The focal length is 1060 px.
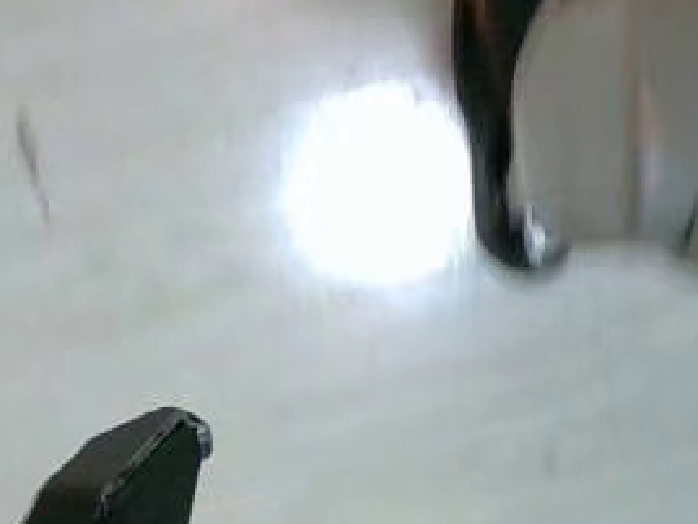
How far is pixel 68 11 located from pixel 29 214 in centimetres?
11.3

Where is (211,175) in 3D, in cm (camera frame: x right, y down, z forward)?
(-7.6, -4.8, 60.3)

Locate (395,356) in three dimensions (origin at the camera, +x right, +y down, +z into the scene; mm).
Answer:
(28, 56, 624)

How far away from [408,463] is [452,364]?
0.068 meters

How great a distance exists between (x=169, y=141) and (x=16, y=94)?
8.4cm

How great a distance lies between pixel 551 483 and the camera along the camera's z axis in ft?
2.090

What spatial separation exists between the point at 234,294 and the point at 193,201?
0.191 feet

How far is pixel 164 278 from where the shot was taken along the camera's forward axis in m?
0.617

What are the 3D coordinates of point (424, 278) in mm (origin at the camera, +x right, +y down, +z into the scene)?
(44, 10, 614)

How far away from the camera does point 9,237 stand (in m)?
0.614

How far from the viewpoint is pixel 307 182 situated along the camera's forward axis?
1.978 feet

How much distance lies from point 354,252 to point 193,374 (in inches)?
4.69

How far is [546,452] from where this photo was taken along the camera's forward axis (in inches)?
24.90

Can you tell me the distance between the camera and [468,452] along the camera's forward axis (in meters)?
0.635

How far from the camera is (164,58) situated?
0.588 metres

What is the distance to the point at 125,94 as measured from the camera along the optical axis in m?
0.594

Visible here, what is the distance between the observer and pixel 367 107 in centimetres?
59.2

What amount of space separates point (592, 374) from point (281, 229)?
20.2 centimetres
